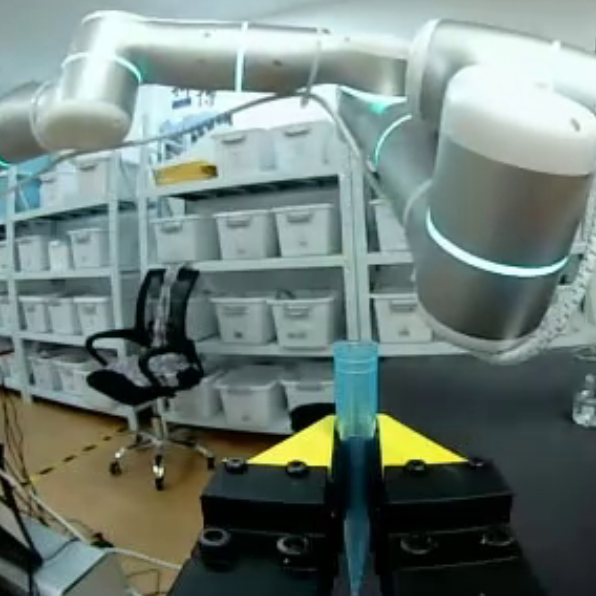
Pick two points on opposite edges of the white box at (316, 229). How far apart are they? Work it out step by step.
Actual size ≈ 29.0 cm
Edge pixels: (278, 229), (338, 229)
Size in pixels = 338 − 278 = 60 px
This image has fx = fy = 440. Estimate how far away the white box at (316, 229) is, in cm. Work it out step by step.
Distance = focal length × actual size / size in pixels = 440 × 29.0 / 60 = 212.7 cm
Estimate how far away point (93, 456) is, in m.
1.822
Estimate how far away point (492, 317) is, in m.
0.284
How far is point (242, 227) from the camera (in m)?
2.109
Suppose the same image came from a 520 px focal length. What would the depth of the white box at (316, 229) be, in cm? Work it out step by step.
Distance = focal length × actual size / size in pixels = 520 × 29.0 / 60 = 251.3 cm
